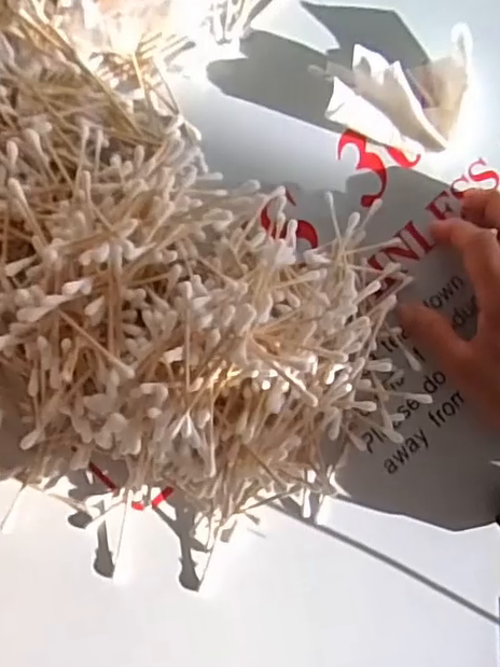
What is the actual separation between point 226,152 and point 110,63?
87 millimetres

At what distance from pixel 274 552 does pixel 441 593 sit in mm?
108

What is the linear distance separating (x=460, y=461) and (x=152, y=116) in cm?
28.3

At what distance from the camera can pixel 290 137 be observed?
0.437 meters

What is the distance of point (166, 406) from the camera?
33.2 centimetres

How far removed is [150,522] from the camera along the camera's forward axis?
1.297 ft

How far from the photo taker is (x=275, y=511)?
39.6 cm

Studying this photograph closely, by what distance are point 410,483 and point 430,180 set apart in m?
0.195

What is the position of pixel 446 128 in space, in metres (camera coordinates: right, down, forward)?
(0.123, -0.125, 0.419)

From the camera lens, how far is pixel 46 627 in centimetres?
38.3

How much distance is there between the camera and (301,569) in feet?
1.280

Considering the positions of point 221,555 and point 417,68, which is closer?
point 221,555

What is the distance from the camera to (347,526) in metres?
0.392

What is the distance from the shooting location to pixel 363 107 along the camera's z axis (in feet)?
1.372

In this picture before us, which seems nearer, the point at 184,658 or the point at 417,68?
the point at 184,658

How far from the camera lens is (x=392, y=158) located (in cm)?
43.9

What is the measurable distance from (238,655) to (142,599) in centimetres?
6.6

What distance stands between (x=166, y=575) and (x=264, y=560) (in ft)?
0.192

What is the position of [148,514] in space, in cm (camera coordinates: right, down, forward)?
(-6.0, 10.9, 39.7)

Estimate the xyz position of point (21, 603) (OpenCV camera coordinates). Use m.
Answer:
(-0.131, 0.157, 0.385)

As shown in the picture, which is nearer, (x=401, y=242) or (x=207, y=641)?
(x=207, y=641)
